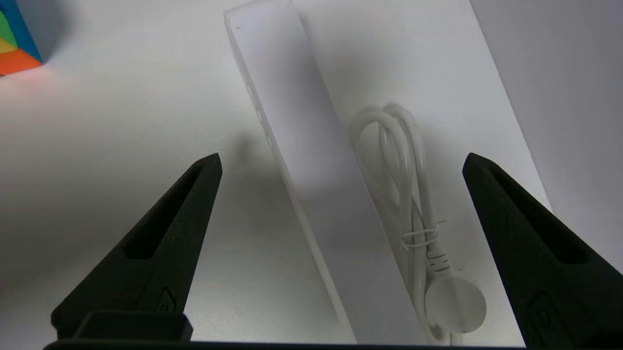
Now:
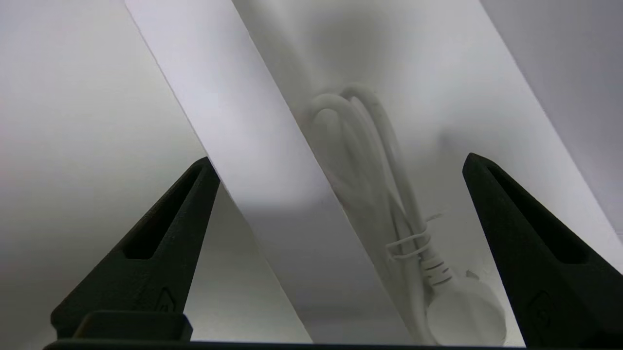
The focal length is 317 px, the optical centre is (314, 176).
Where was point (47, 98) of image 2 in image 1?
[165, 74]
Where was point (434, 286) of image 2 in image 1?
[435, 271]
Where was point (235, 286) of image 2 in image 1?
[278, 248]
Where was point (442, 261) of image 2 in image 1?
[444, 253]
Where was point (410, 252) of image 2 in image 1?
[420, 243]
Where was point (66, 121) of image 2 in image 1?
[176, 94]
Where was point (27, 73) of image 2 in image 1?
[155, 53]
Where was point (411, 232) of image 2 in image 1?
[423, 227]
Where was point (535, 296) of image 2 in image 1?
on the gripper
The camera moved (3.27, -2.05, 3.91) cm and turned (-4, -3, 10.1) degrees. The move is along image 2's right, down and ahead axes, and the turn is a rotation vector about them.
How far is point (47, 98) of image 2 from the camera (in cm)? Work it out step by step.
Match in image 1: (165, 74)
Lens distortion: small
Corrected for the turn = (165, 74) rotated by (4, 3, -10.1) degrees = (164, 78)
Shift in x = 164 - 47 = 117 px
Pixels from centre = 164 - 314 = -150 px
Depth = (focal length · move right - pixels from centre · move ahead) / shift = (317 · 3.27 - (-150) · 3.91) / 117 = (1036.59 - (-586.5)) / 117 = 1623.09 / 117 = 13.9 cm
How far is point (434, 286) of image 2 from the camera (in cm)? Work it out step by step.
Match in image 1: (435, 271)
Lens distortion: small
Corrected for the turn = (435, 271) rotated by (4, 3, -10.1) degrees = (465, 225)
Shift in y = 225 - 286 = -61 px
Pixels from centre = 225 - 176 = 49 px
Depth = (focal length · move down - pixels from centre · move ahead) / shift = (317 · (-2.05) - 49 · 3.91) / (-61) = (-649.85 - 191.59) / (-61) = -841.44 / (-61) = 13.8 cm
